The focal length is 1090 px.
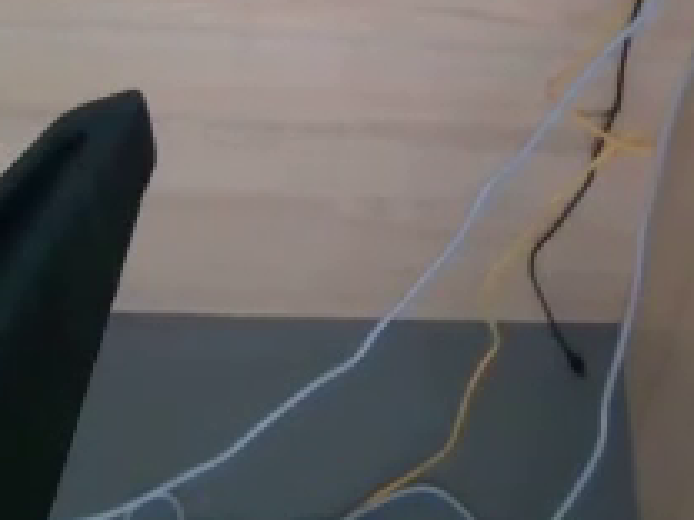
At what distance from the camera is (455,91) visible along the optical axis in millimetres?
1042

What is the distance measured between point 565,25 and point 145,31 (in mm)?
382

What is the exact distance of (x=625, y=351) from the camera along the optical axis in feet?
4.095

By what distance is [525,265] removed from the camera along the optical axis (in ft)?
4.026

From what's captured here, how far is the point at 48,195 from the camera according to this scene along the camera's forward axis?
0.132 metres

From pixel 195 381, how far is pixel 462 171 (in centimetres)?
39.8

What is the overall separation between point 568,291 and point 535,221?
0.121m

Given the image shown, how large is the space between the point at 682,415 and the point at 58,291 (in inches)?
37.51

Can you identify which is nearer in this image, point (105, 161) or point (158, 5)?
point (105, 161)

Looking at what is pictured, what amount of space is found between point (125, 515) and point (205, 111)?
1.418ft

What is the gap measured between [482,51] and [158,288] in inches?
20.22

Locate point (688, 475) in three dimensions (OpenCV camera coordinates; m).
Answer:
(0.308, 0.193, 0.976)

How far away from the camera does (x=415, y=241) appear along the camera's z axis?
1218mm

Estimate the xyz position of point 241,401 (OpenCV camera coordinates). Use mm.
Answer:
(-110, 155, 1273)

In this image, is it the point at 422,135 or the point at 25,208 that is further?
the point at 422,135

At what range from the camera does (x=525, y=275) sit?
1238 mm

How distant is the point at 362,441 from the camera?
4.059ft

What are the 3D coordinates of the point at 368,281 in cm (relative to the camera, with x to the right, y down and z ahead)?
(3.0, 2.3, 127.8)

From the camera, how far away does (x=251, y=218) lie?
1212 mm

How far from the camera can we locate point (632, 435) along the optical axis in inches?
47.48
